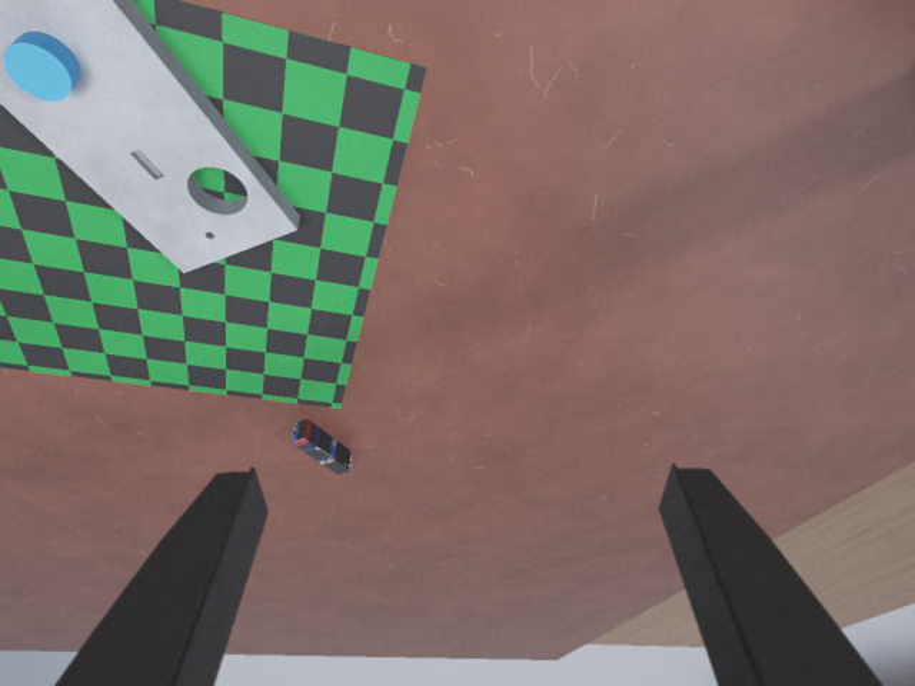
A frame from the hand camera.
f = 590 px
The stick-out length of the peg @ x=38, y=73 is 11 mm.
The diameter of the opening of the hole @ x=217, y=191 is 29 mm.
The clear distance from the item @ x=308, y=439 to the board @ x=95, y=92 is 180 mm.
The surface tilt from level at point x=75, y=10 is 0 degrees.
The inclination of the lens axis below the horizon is 40 degrees.
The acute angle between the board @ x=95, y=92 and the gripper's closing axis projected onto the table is 68 degrees.
